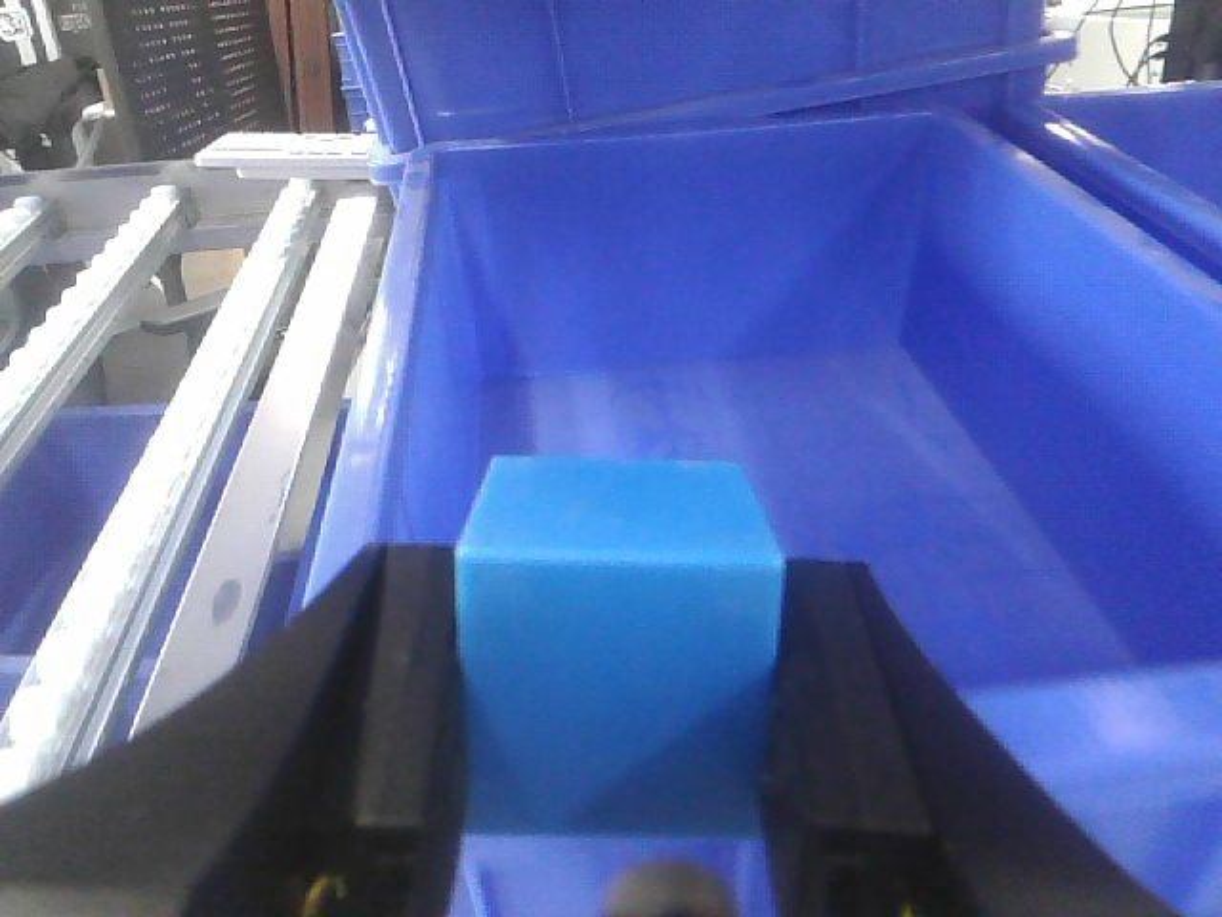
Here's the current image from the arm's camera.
- How wide is the bright blue matte cube near column 623, row 574, so I know how far to open the claw?
- Looks like 0.034 m.
